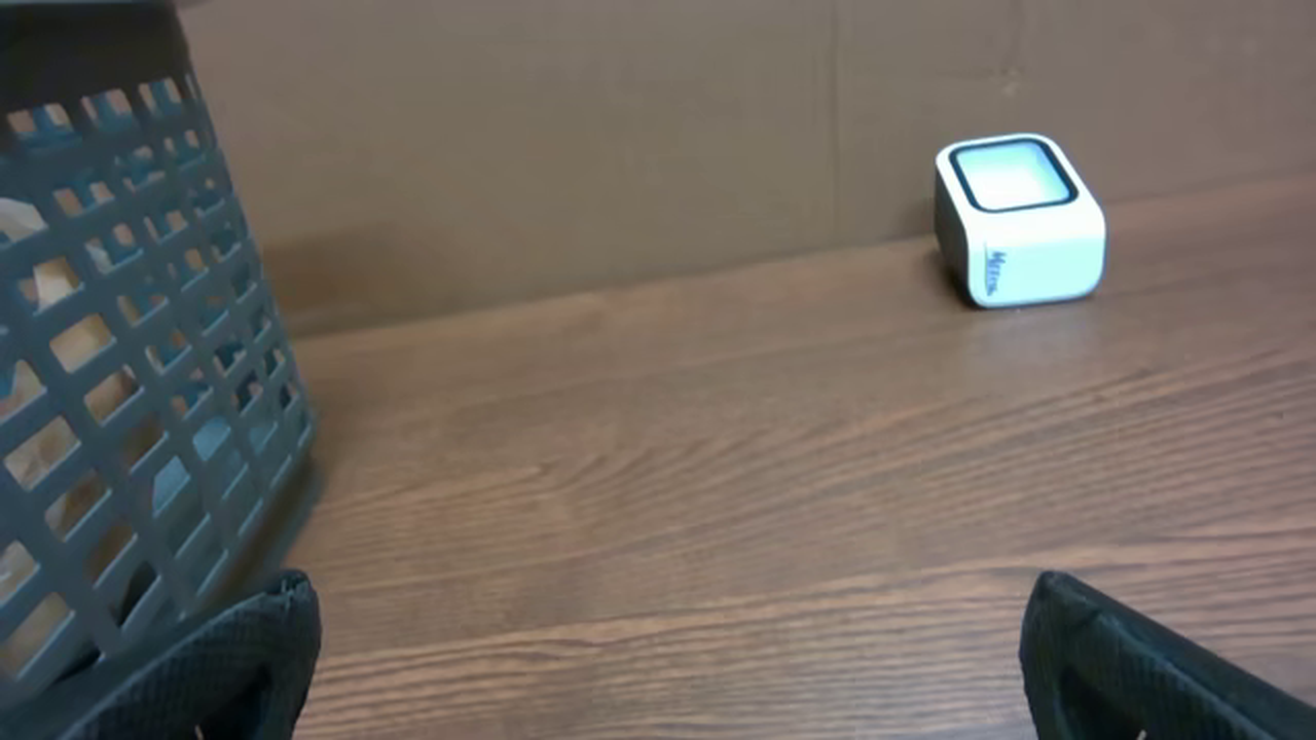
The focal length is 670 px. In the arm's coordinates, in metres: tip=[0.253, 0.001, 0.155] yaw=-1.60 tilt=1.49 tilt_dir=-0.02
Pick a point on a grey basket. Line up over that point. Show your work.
Grey basket: pixel (112, 157)
Going straight down, the gripper lands: below the image
Offset right in the image ≈ -0.214 m
Offset up in the image ≈ 0.206 m
Image right, in the arm's axes = (cos(yaw), sin(yaw)) = (cos(-1.60), sin(-1.60)) = (-0.029, -1.000)
Image up, in the arm's axes = (-sin(yaw), cos(yaw)) = (1.000, -0.029)
Move = offset right * image right + offset up * image up = -0.214 * (-0.029, -1.000) + 0.206 * (1.000, -0.029) = (0.212, 0.208) m
Goal = tip + move = (0.253, 0.001) + (0.212, 0.208) = (0.465, 0.209) m
Distance to move = sqrt(0.212^2 + 0.208^2) = 0.297 m
Lined up before moving (within 0.02 m)? 0.297 >= 0.02, so no
